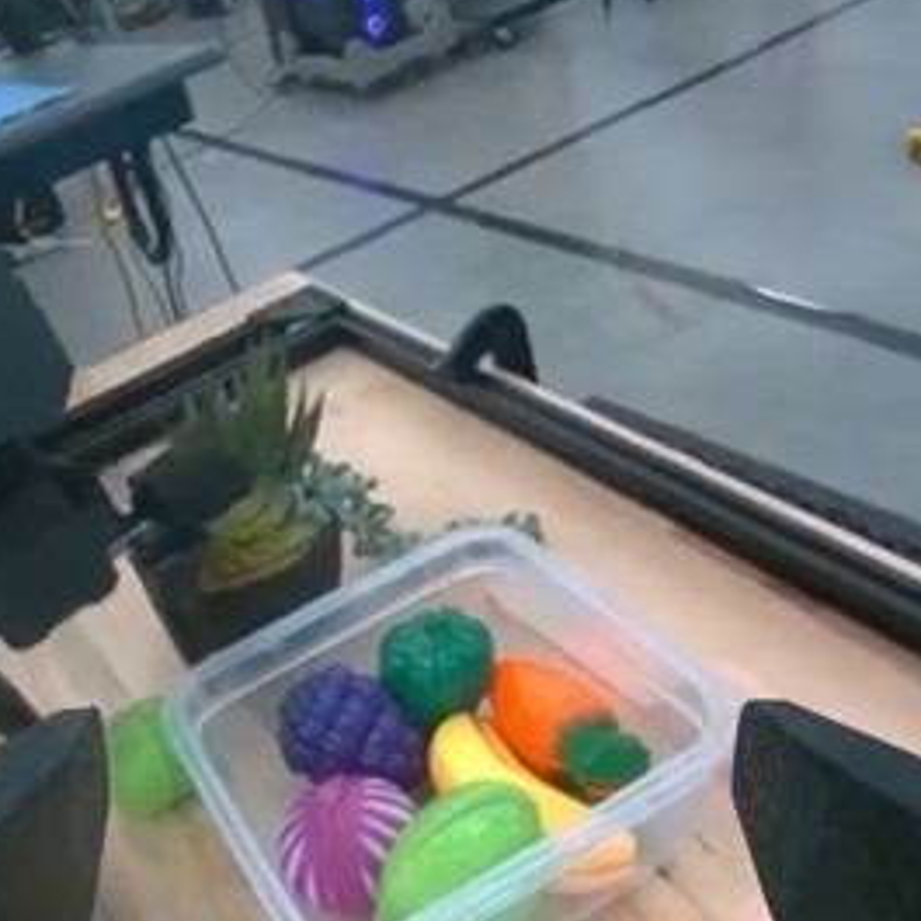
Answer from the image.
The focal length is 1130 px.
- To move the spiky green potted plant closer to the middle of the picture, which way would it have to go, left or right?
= right
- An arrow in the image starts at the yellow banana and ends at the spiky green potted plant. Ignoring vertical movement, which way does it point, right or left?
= left
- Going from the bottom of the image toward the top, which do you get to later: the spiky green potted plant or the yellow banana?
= the spiky green potted plant
